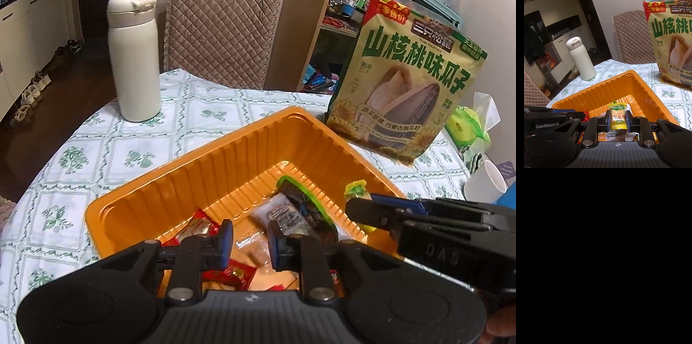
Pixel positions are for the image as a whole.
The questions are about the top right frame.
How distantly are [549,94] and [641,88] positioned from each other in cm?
219.2

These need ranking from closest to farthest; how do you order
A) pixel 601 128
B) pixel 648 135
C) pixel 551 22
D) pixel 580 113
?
pixel 648 135, pixel 601 128, pixel 580 113, pixel 551 22

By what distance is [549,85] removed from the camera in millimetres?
1995

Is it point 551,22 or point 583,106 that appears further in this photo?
point 551,22

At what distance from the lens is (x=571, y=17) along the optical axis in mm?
2201

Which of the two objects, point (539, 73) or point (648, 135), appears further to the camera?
point (539, 73)

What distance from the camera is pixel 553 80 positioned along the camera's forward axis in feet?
6.450

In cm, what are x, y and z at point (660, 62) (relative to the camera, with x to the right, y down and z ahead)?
(14.3, -5.9, 25.6)

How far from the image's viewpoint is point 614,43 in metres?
1.230

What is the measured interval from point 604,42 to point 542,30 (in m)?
1.827

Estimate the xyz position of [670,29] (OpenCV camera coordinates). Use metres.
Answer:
(0.130, -0.118, 0.171)

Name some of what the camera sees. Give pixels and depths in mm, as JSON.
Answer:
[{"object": "small yellow-wrapped candy", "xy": [618, 117], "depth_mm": 137}, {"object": "ribbed orange plastic tray", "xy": [596, 91], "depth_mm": 290}, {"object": "cream insulated bottle", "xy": [581, 58], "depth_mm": 393}]

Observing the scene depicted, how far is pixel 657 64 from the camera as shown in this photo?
0.896 feet

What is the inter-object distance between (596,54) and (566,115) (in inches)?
108.53

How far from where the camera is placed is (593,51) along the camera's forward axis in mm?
2884

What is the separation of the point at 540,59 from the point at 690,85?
241.4 centimetres

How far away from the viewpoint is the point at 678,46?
183mm

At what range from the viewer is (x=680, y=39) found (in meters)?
0.167
